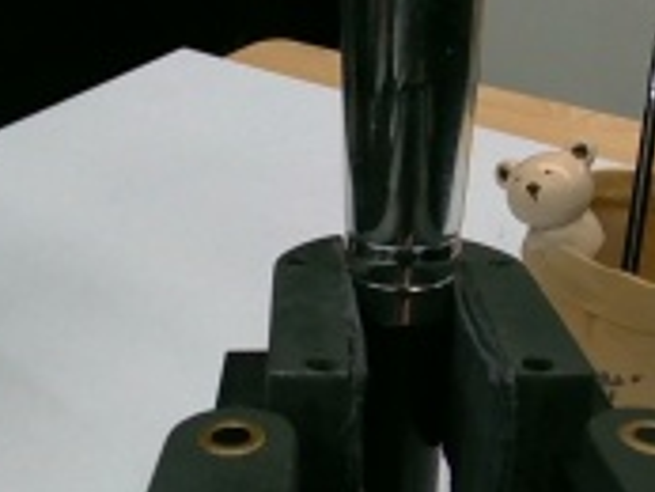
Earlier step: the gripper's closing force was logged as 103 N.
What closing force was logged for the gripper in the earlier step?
The logged closing force was 103 N.
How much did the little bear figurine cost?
The photo gives no way to tell its price.
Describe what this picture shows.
Dark gripper jaws are around a shiny metallic cylinder above a white surface, with a tan container decorated with a small bear at the right.
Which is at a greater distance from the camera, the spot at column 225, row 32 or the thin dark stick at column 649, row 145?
The spot at column 225, row 32
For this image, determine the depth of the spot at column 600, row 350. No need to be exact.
27 centimeters
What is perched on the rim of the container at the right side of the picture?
A small bear figurine
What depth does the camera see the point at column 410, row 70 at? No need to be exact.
8 centimeters
